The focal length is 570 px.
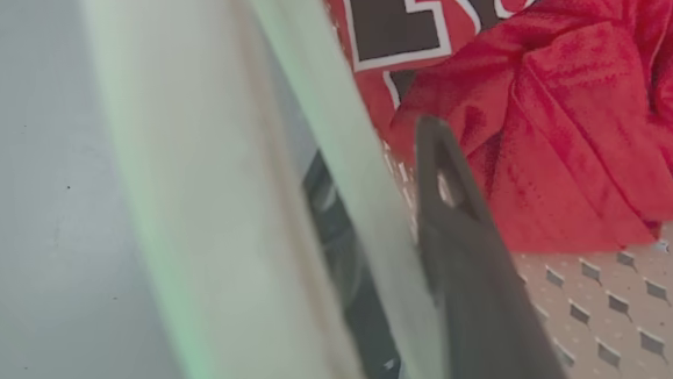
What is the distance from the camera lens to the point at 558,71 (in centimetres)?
17.6

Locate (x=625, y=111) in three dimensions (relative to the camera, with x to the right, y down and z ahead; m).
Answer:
(0.094, -0.025, 0.177)

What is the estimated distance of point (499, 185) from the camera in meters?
0.189

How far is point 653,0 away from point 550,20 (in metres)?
0.037

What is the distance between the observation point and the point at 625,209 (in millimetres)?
179

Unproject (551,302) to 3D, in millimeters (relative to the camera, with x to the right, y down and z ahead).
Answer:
(66, 35, 178)

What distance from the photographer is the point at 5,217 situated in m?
0.234

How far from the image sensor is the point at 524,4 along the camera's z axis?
0.168 m

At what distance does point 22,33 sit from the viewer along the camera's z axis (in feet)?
0.696

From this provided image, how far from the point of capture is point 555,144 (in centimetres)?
17.9

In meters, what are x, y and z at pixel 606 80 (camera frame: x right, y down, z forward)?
(0.087, -0.034, 0.174)

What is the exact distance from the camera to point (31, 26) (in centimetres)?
21.2

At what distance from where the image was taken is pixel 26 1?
0.209 metres
